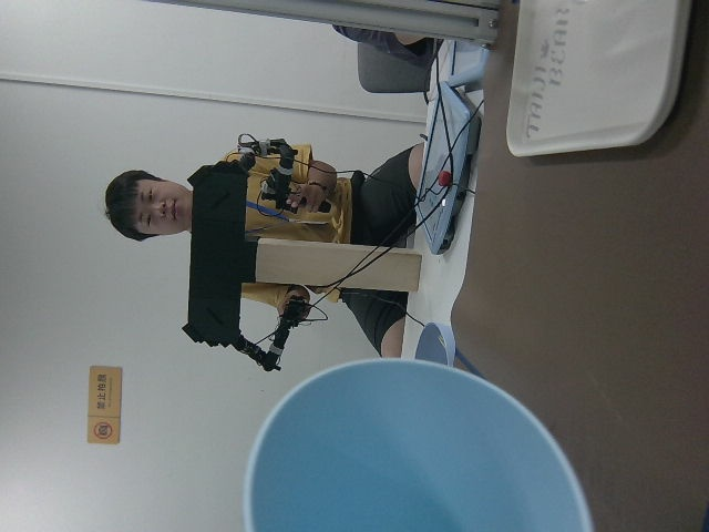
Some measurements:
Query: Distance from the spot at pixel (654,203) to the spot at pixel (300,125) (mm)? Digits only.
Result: 2252
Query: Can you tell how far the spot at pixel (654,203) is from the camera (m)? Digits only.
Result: 0.318
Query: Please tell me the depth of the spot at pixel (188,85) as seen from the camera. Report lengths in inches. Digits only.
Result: 92.6
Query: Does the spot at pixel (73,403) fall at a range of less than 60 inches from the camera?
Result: no
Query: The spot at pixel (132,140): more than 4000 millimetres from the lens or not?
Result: no
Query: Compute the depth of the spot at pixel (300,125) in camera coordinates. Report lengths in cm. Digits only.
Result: 243.3
